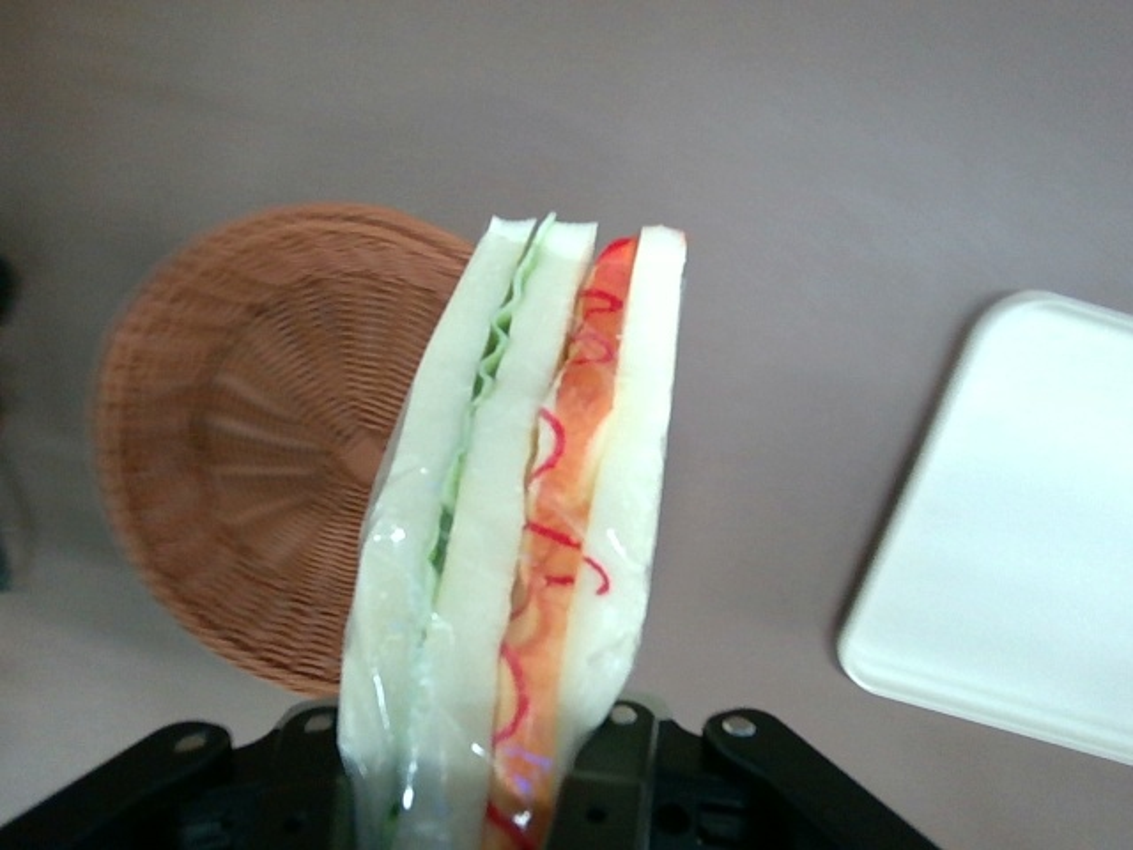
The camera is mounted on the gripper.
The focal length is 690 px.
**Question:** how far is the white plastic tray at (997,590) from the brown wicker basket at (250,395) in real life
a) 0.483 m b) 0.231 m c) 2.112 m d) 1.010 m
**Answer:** a

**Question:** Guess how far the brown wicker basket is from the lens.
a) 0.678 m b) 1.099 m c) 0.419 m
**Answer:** c

